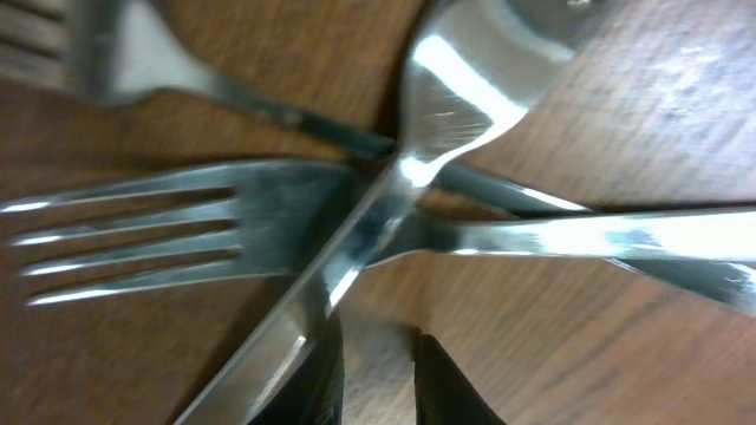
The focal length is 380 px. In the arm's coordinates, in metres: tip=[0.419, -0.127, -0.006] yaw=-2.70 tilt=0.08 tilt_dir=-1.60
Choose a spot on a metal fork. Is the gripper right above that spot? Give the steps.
Metal fork: pixel (289, 189)
Going straight down, the gripper lands at: (373, 345)
Offset right in the image ≈ -0.018 m
Offset up in the image ≈ 0.042 m
Image right, in the arm's axes = (cos(yaw), sin(yaw)) = (cos(-2.70), sin(-2.70)) = (-0.904, -0.427)
Image up, in the arm's axes = (-sin(yaw), cos(yaw)) = (0.427, -0.904)
Move = offset right · image right + offset up · image up = -0.018 · (-0.904, -0.427) + 0.042 · (0.427, -0.904) = (0.034, -0.030) m
Goal = tip + move = (0.419, -0.127) + (0.034, -0.030) = (0.453, -0.157) m
Length of the move = √(0.034² + (-0.030)²) = 0.045 m
Lined up (within 0.02 m)? 0.045 ≥ 0.02, so no
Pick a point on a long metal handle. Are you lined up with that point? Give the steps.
Long metal handle: pixel (240, 390)
Going straight down, the gripper lands at: (373, 345)
Offset right in the image ≈ -0.035 m
Offset up in the image ≈ -0.012 m
Image right, in the arm's axes = (cos(yaw), sin(yaw)) = (cos(-2.70), sin(-2.70)) = (-0.904, -0.427)
Image up, in the arm's axes = (-sin(yaw), cos(yaw)) = (0.427, -0.904)
Move = offset right · image right + offset up · image up = -0.035 · (-0.904, -0.427) + (-0.012) · (0.427, -0.904) = (0.027, 0.026) m
Goal = tip + move = (0.419, -0.127) + (0.027, 0.026) = (0.446, -0.101) m
Length of the move = √(0.027² + 0.026²) = 0.037 m
Lined up (within 0.02 m)? 0.037 ≥ 0.02, so no
